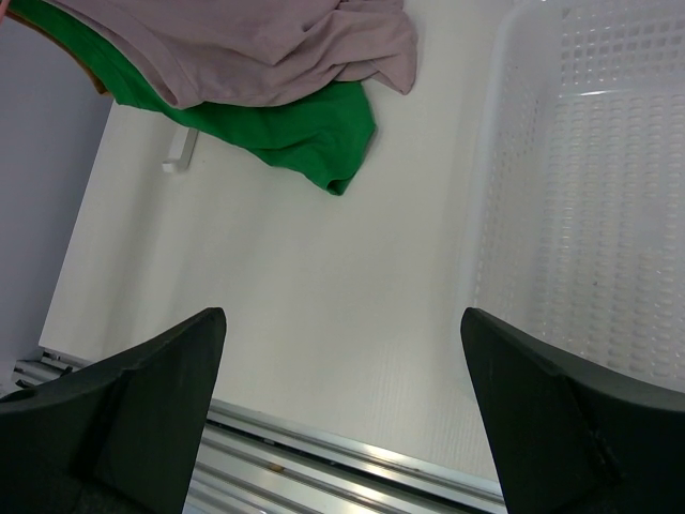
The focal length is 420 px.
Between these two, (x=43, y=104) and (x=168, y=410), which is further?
(x=43, y=104)

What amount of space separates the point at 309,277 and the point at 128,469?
1.415ft

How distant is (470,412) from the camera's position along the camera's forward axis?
39.4 centimetres

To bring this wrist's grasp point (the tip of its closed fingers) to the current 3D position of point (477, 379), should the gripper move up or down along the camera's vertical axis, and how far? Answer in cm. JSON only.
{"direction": "down", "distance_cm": 1.8}

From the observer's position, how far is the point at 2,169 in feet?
2.379

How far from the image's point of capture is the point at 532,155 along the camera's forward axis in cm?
40.1

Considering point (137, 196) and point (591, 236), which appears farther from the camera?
point (137, 196)

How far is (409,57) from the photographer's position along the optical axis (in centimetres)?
50.4

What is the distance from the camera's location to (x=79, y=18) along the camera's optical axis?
412 millimetres

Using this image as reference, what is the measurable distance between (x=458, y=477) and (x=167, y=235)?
531 mm

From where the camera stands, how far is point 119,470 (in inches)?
3.19

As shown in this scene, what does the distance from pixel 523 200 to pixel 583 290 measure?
9.6cm

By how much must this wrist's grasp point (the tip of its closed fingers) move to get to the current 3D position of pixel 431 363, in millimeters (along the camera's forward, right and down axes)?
(273, 87, 83)

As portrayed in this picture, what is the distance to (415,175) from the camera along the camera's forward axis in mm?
482

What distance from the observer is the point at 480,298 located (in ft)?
1.080

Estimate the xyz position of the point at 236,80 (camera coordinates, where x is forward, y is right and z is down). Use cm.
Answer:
(52.8, -14.0, -22.9)

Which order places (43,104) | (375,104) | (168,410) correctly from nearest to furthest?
(168,410) < (375,104) < (43,104)

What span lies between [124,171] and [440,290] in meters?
0.626

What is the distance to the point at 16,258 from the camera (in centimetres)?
75.4

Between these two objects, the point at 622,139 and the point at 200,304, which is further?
the point at 200,304

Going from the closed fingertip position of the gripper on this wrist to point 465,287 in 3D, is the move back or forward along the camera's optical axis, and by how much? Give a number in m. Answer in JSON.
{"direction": "forward", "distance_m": 0.173}

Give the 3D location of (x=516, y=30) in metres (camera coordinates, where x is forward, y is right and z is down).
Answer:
(0.358, 0.147, -0.200)

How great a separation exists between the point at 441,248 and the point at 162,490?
1.255 ft

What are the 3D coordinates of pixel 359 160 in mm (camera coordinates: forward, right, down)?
(513, 15, -124)

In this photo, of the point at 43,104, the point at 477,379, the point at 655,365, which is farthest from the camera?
the point at 43,104

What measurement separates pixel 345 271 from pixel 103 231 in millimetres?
505

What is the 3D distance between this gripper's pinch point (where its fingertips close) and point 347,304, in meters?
0.334
